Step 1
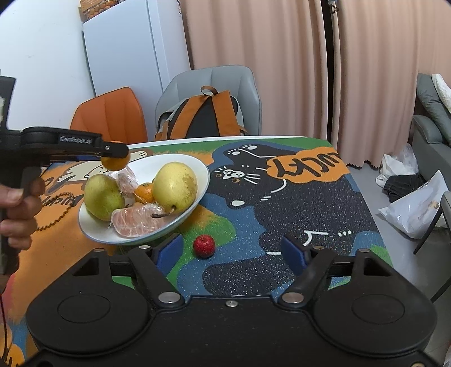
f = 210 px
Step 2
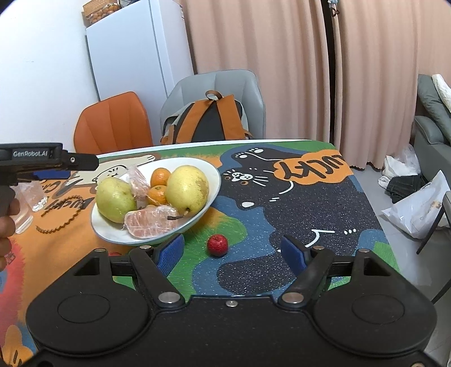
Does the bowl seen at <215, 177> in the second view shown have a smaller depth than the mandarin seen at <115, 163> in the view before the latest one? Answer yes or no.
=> no
